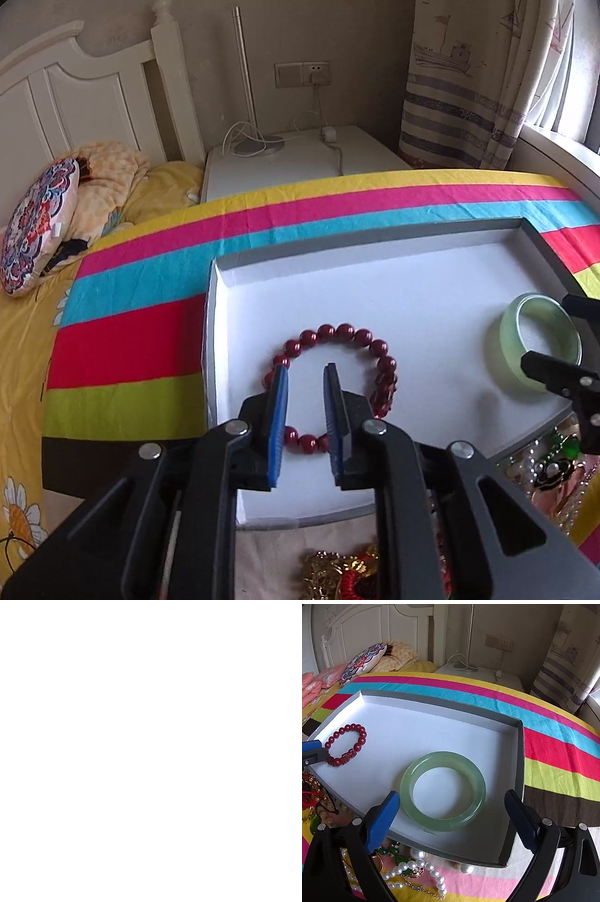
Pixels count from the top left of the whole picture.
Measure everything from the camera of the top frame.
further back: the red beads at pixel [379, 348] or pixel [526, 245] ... Pixel [526, 245]
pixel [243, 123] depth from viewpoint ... 71.2 cm
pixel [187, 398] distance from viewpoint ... 16.3 cm
